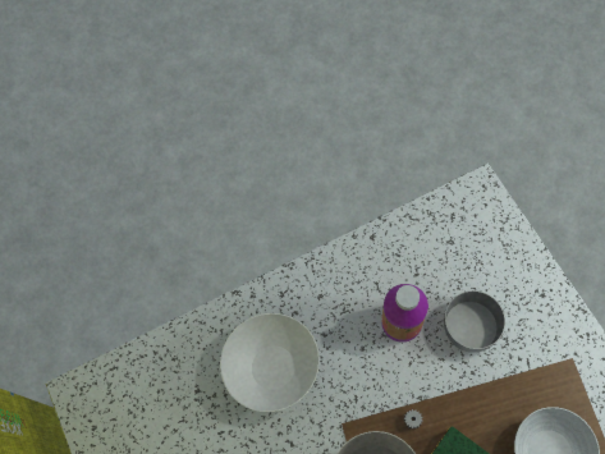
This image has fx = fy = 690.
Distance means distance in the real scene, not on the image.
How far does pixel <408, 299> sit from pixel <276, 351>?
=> approximately 0.224 metres
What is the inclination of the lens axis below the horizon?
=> approximately 67°
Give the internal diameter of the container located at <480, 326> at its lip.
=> approximately 0.082 metres
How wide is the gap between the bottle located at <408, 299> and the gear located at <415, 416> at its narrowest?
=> approximately 0.098 metres
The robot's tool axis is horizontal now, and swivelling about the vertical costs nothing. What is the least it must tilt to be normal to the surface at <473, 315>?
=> approximately 90°
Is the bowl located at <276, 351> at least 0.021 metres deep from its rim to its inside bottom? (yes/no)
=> yes
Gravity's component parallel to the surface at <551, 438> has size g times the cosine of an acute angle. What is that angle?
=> approximately 89°
